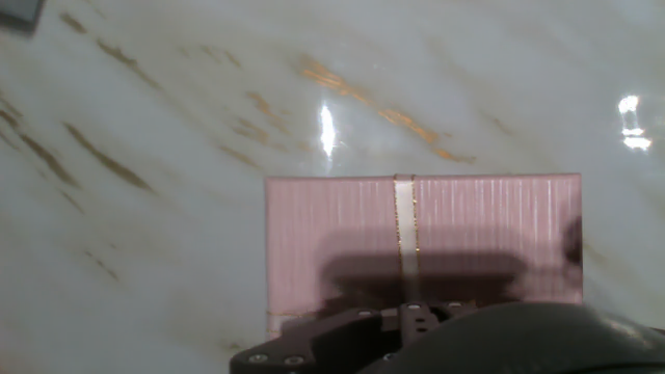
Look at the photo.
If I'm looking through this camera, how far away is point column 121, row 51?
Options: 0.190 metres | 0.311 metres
0.311 metres
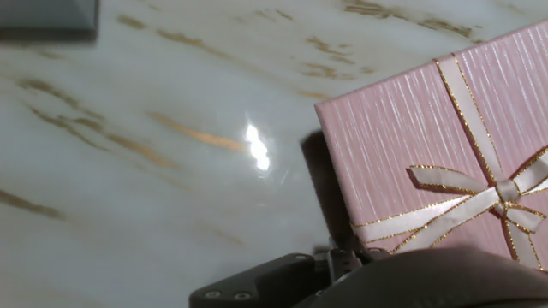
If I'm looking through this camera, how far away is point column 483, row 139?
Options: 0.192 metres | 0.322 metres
0.192 metres
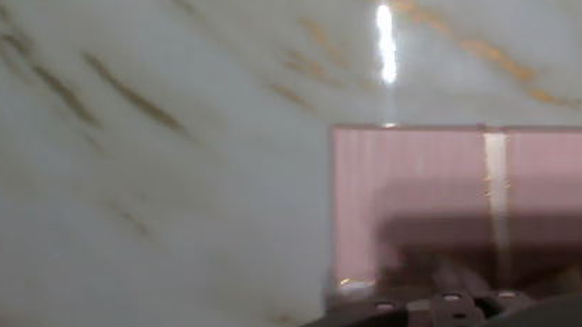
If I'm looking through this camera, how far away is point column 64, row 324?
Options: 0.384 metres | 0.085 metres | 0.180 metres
0.384 metres
